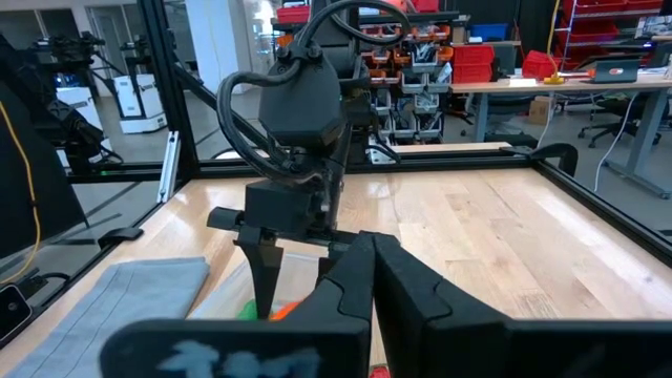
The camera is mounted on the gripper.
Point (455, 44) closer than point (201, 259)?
no
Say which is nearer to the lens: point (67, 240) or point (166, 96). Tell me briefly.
The nearer one is point (166, 96).
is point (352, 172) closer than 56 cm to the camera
no
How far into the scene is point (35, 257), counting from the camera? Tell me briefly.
Roughly 202.5 cm from the viewpoint.
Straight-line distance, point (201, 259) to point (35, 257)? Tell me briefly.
I get 231.2 cm.
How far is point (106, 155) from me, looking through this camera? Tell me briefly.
Its depth is about 78.0 cm.
